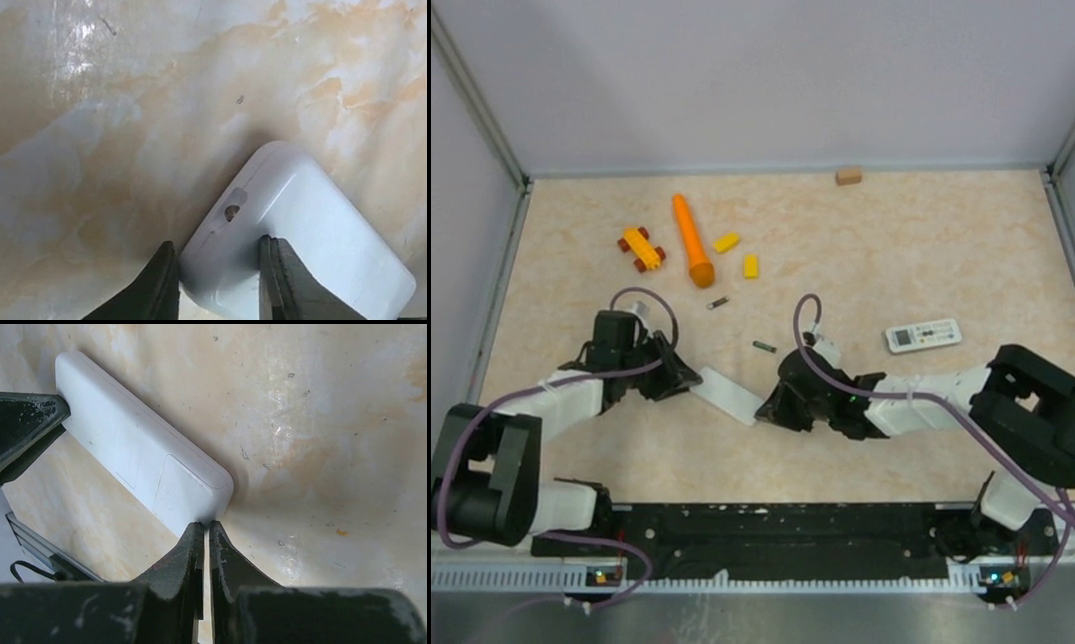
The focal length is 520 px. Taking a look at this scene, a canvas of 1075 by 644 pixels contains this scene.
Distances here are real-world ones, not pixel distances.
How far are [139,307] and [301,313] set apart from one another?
3.1cm

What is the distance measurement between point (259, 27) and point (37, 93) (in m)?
0.06

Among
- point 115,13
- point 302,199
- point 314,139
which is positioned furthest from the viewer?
point 314,139

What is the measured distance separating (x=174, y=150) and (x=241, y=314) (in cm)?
5.5

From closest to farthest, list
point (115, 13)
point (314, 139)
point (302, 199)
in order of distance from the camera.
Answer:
point (115, 13) → point (302, 199) → point (314, 139)

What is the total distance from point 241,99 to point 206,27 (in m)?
0.03

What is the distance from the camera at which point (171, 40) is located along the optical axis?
0.414ft

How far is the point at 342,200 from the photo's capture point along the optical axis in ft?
0.55

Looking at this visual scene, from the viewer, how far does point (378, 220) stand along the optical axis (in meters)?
0.22

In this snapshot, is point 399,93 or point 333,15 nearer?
point 333,15

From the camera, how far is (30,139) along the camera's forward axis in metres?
0.11

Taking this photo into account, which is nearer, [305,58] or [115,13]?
[115,13]

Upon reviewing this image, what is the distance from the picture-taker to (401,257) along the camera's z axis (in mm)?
246

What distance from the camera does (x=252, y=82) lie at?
14.7 cm

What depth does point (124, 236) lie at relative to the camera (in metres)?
0.14

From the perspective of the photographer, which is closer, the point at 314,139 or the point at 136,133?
the point at 136,133

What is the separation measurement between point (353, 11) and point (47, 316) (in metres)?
0.12

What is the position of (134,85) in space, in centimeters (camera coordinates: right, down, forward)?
(-1.9, -1.8, 12.5)

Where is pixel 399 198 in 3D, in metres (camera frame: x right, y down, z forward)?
(0.081, 0.017, 0.223)

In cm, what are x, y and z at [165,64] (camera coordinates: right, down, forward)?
(-1.1, -2.3, 12.8)

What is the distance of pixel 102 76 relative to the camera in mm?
119

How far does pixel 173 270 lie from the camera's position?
13.0 cm
